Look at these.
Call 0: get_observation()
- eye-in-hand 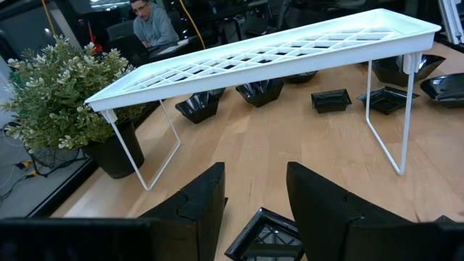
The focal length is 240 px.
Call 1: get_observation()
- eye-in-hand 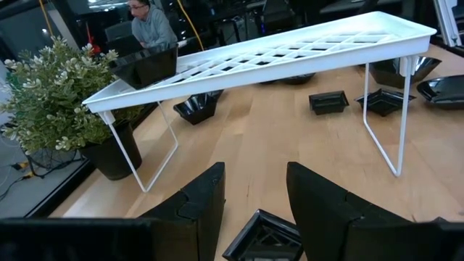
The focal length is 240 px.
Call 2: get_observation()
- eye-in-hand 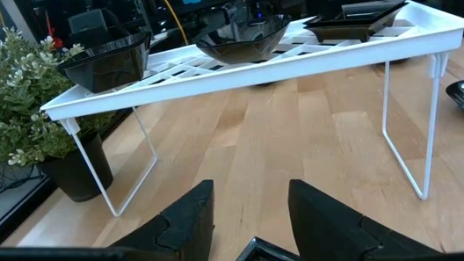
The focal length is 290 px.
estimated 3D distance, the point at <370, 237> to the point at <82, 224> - 37 cm.
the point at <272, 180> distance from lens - 33 cm.
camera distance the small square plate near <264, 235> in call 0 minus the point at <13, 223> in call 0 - 20 cm.
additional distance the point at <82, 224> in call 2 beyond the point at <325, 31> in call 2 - 10 cm.
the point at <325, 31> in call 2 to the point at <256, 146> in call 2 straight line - 20 cm.
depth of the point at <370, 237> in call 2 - 6 cm.
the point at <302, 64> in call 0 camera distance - 20 cm.
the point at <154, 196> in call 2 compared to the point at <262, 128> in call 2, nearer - The point at <154, 196> in call 2.
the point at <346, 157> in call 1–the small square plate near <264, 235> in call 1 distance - 16 cm.
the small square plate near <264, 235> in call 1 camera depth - 23 cm.
